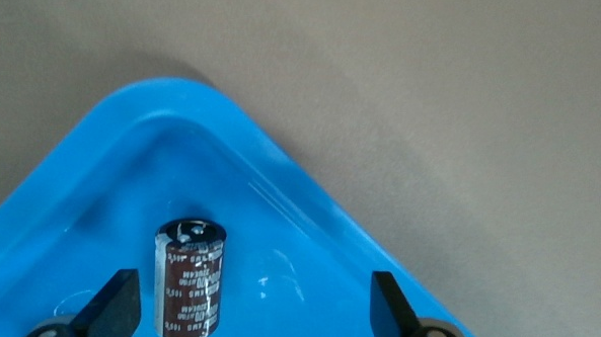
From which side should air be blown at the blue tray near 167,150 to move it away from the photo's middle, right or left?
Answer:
Right.
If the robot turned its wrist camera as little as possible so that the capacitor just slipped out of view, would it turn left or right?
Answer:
Right.
